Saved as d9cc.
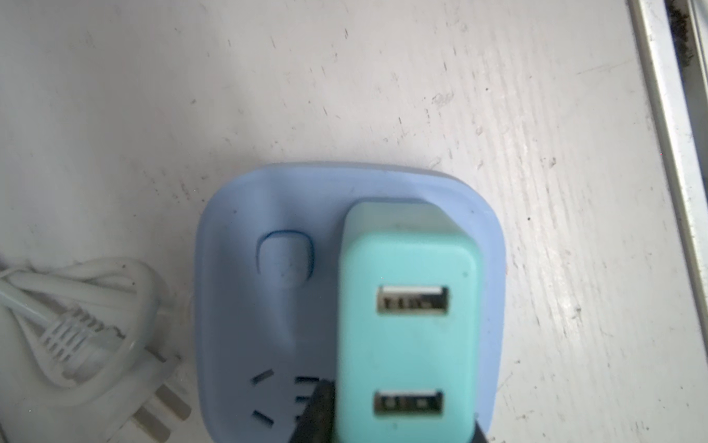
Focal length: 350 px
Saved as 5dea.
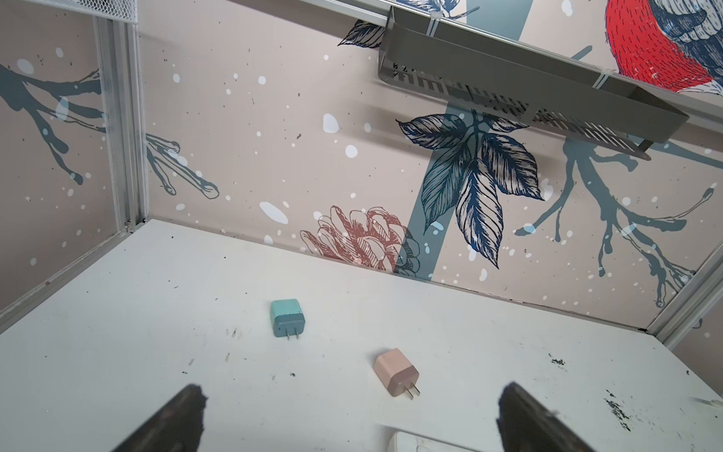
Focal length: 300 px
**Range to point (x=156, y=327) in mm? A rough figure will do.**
370 mm

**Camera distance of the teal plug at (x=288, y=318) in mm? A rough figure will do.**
408 mm

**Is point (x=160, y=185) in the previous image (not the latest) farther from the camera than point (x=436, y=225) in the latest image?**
No

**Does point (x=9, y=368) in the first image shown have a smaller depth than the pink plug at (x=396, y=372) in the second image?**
Yes

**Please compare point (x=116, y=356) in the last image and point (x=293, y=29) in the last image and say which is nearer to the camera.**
Point (x=116, y=356) in the last image

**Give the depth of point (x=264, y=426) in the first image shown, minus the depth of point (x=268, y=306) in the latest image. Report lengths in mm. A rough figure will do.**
-330 mm

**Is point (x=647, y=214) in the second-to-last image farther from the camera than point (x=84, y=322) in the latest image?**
No

